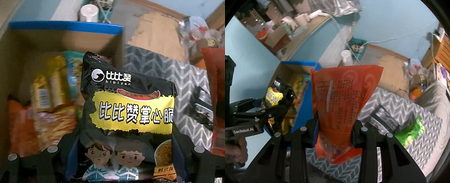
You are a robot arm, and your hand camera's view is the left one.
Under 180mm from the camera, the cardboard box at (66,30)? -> no
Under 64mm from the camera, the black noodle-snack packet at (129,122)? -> no
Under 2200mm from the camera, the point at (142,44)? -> yes
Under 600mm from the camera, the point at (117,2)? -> no
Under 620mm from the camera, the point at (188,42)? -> no
